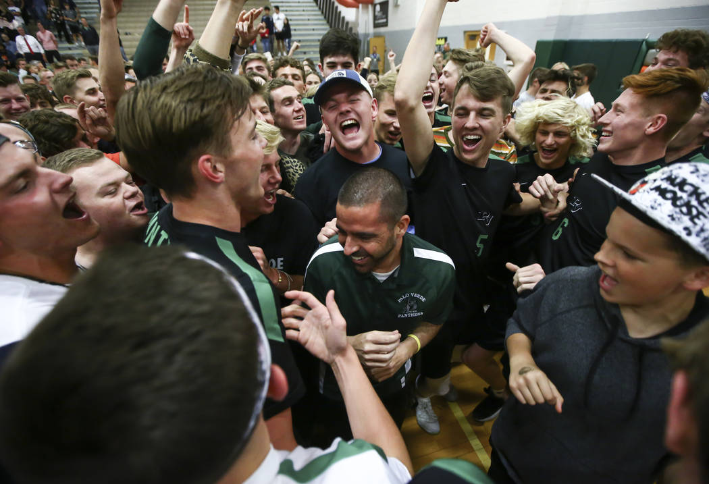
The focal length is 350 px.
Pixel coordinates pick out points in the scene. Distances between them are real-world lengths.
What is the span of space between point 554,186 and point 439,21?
123cm

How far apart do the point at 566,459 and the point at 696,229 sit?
3.23ft

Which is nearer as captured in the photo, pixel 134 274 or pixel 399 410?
pixel 134 274

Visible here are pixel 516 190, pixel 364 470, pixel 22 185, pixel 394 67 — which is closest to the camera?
pixel 364 470

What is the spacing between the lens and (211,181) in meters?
1.30

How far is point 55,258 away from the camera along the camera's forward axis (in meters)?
1.42

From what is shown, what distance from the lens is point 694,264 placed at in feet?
3.58

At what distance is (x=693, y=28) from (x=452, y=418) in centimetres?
940

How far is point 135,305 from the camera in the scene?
0.58m

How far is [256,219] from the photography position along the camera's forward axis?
2139 millimetres

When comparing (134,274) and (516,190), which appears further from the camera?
(516,190)

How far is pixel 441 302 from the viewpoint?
1986mm

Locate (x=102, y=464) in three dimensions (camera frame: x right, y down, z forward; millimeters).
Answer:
(-358, 317, 494)

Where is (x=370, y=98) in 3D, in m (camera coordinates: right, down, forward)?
(0.12, -1.08, 2.61)

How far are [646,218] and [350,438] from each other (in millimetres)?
1851

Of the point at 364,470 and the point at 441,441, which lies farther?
the point at 441,441

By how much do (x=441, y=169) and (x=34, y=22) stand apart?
20504 millimetres

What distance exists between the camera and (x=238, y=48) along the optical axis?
10.9ft

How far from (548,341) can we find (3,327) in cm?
188

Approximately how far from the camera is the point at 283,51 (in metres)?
17.1

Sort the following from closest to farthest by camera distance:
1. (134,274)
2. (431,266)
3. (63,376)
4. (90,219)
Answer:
1. (63,376)
2. (134,274)
3. (90,219)
4. (431,266)

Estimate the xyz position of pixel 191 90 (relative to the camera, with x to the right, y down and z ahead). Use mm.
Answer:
(-585, -542, 1243)

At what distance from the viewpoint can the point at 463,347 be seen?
302cm
